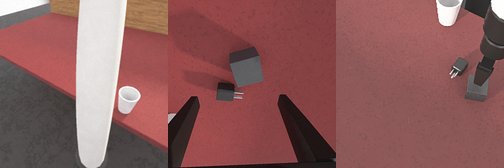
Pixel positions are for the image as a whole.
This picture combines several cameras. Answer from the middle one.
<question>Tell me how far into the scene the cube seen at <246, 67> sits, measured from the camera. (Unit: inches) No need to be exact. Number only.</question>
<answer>7</answer>
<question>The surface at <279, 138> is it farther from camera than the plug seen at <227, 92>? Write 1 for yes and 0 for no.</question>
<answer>1</answer>
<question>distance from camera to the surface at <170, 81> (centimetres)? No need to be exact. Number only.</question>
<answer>22</answer>
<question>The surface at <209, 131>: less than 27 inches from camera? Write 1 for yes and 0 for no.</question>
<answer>1</answer>
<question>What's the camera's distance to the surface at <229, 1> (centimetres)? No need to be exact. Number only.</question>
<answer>17</answer>
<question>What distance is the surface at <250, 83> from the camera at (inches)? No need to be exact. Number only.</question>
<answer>8</answer>
